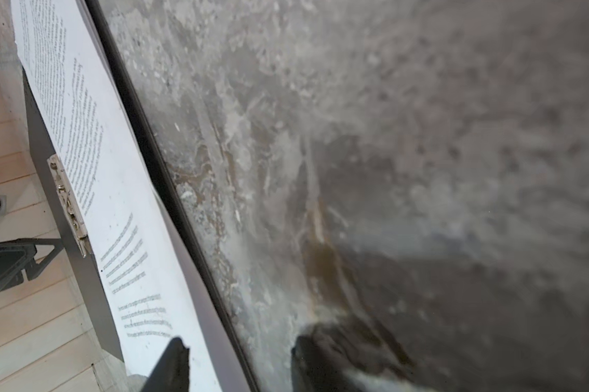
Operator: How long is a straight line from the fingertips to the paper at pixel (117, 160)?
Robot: 10.3 centimetres.
